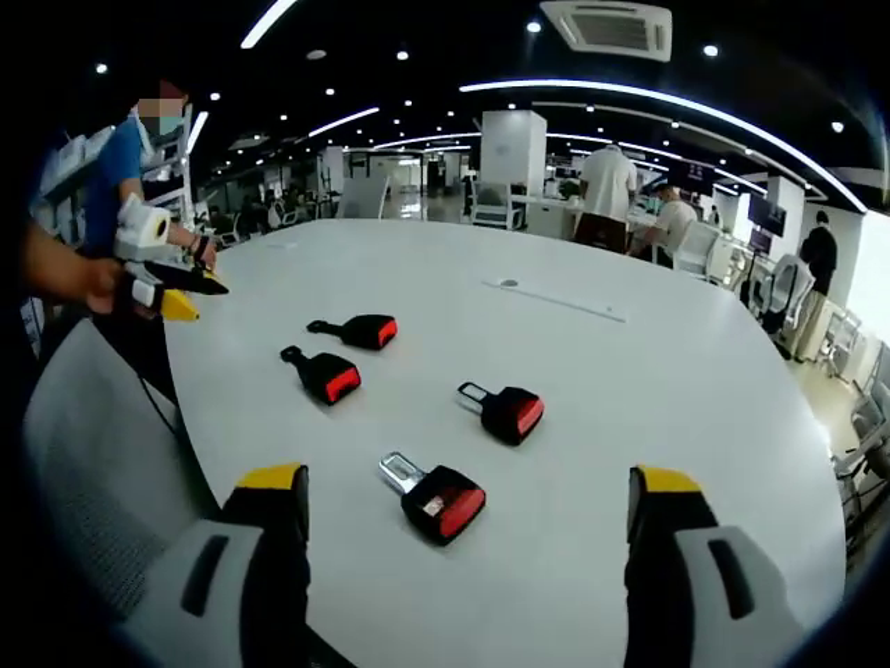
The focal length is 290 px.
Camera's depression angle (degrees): 31
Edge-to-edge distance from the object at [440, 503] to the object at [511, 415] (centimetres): 7
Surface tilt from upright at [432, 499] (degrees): 82
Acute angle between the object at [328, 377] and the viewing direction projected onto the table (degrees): 58
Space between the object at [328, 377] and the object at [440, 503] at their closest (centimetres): 10
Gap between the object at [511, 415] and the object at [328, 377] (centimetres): 11
